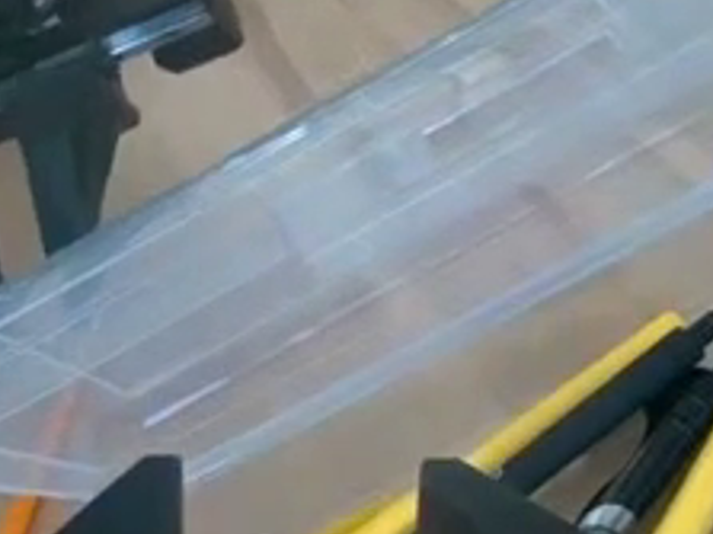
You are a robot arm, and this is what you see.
> Measure the straight-line distance from the spot at (123, 279) to the spot at (621, 68). [inches] Return JSON.
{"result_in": 3.1}
> Measure the straight-line distance from the spot at (84, 286) to the spot at (135, 263). [inches] Return JSON.
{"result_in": 0.4}
> Measure the straight-line distance from the spot at (302, 430) to the spot at (353, 267). [inches] Return JSON.
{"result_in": 6.4}
